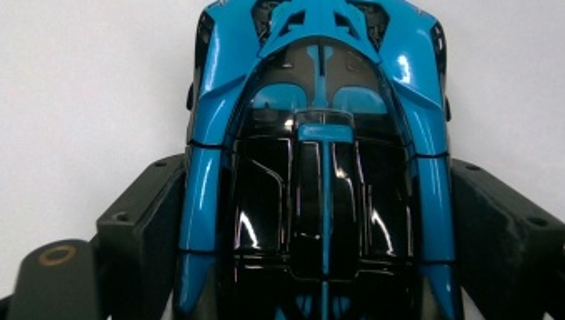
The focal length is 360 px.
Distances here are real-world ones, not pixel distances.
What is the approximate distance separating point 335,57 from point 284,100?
1.6cm

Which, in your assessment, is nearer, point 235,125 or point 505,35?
point 235,125

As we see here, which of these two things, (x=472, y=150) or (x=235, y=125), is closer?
(x=235, y=125)

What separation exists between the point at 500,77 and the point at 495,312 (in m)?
0.082

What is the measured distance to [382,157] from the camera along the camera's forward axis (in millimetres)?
79

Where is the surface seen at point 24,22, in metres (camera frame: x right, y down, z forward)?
(-0.090, -0.048, 0.122)

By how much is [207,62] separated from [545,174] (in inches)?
4.20

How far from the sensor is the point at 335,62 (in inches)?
3.29

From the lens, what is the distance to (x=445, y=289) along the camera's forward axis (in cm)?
7.5

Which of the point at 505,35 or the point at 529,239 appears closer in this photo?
the point at 529,239

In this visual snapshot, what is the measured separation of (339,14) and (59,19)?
0.100 meters

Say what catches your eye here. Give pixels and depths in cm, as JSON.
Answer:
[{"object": "car", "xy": [320, 167], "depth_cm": 7.7}]

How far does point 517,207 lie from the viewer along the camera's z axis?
0.069 metres

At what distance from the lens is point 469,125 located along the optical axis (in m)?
0.116

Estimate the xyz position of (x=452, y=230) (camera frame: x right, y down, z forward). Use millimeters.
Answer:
(36, 15, 79)

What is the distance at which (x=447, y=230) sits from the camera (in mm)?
78

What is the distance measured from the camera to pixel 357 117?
0.266 feet

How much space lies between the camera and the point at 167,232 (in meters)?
0.073
